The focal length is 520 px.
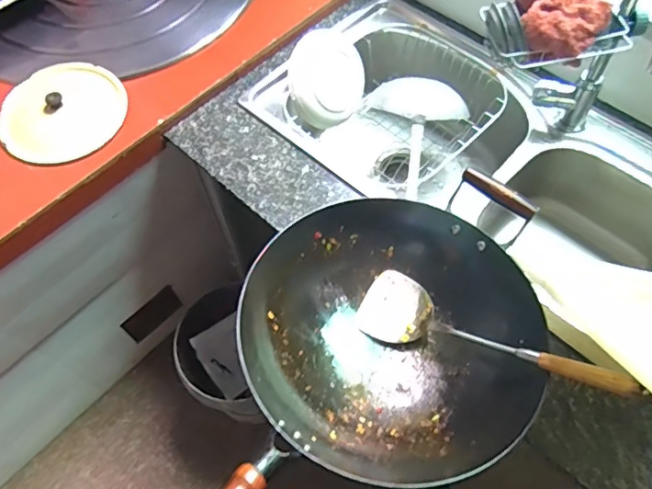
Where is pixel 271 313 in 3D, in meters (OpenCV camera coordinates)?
(-0.069, 0.087, 0.654)

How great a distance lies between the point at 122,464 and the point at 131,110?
909 mm

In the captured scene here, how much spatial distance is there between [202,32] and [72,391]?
907 millimetres

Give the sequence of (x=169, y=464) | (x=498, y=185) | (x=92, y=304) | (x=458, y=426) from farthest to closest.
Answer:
(x=169, y=464) → (x=92, y=304) → (x=498, y=185) → (x=458, y=426)

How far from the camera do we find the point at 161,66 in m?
0.921

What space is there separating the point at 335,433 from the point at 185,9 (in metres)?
0.829

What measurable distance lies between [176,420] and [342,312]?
0.769 m

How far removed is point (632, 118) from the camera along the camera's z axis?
35.67 inches

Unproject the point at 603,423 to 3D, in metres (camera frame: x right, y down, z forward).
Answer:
(0.350, 0.225, 0.652)

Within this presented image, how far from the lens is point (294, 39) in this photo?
0.967 m

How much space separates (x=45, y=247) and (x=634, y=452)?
0.899m

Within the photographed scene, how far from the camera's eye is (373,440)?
0.601 m

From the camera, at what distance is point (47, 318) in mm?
1011

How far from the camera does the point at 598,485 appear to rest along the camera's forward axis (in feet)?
2.021

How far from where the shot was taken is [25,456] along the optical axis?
127.1cm

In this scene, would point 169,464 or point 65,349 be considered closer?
point 65,349

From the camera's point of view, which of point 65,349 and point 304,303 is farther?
point 65,349

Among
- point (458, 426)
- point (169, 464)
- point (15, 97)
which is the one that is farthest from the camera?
point (169, 464)

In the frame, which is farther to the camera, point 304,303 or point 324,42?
point 324,42

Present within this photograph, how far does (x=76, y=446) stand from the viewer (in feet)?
4.325

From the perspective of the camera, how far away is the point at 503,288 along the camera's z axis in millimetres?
662

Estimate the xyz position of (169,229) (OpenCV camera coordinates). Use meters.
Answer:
(-0.353, -0.034, 1.167)

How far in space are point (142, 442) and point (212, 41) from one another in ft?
3.256
